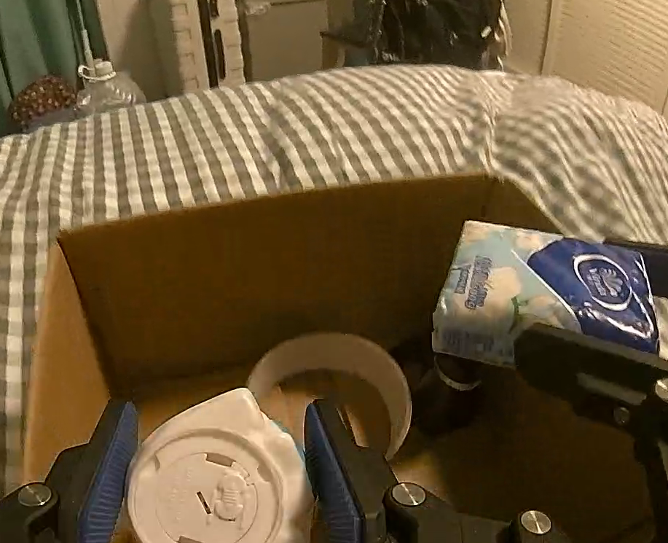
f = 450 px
depth of the tissue pack near (x=545, y=299): 4.6 in.
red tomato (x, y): Can't see any red tomato.
point (x=304, y=259) z-depth: 7.9 in.
